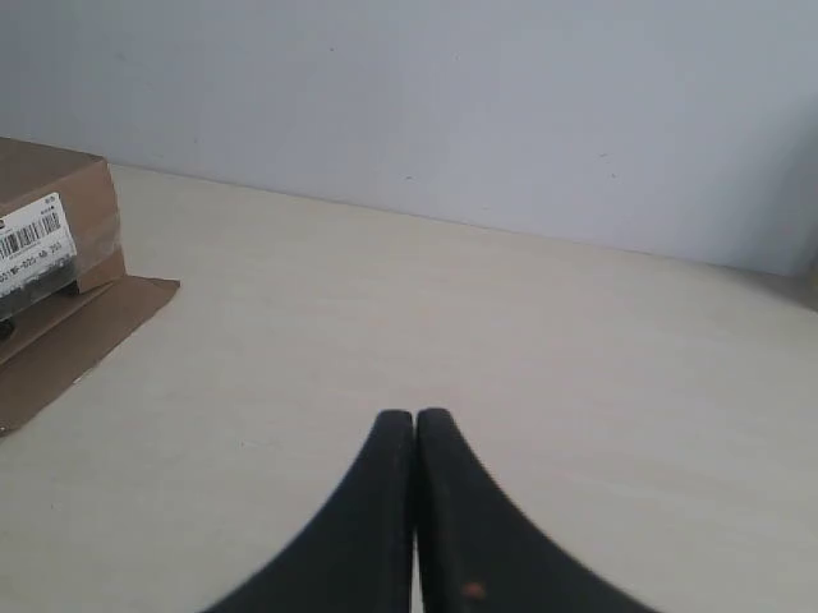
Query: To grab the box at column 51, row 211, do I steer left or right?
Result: left
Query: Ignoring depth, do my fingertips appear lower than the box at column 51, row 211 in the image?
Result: yes
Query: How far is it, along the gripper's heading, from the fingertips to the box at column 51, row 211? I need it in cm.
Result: 29.4 centimeters
